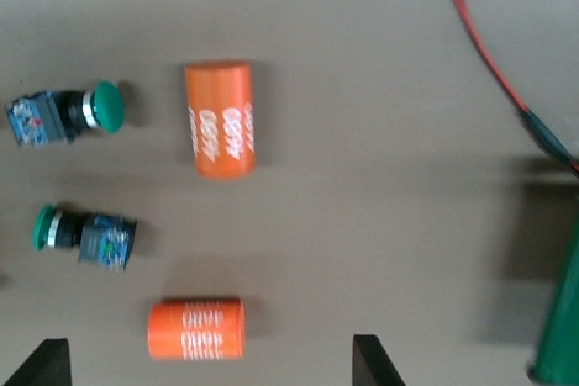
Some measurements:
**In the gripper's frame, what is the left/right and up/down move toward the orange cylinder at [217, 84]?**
left by 0.3 in and up by 4.1 in

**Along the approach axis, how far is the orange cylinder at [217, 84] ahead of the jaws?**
6.9 in

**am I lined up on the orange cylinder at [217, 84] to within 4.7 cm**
no

